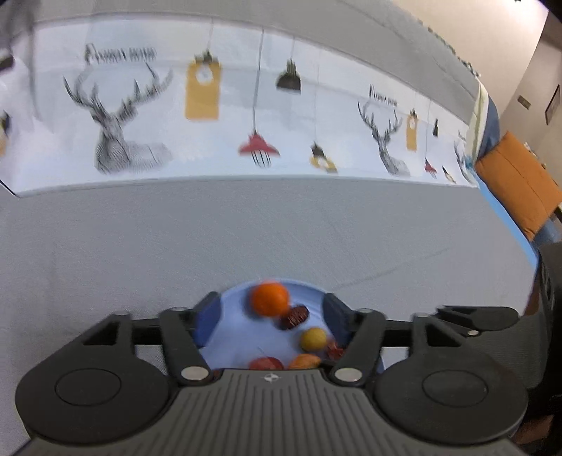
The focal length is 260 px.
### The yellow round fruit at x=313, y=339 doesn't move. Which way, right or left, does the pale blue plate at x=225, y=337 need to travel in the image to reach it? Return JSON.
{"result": "right"}

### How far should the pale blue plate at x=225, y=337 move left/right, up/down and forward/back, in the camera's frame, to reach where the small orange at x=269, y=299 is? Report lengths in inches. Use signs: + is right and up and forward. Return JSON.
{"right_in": 1.6, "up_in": 1.4, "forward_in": 0.5}

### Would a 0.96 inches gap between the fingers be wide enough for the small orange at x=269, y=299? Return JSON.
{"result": false}

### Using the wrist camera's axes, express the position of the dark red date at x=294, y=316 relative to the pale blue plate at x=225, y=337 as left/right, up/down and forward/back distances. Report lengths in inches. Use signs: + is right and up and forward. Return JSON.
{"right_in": 2.6, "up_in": 0.5, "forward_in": 1.1}

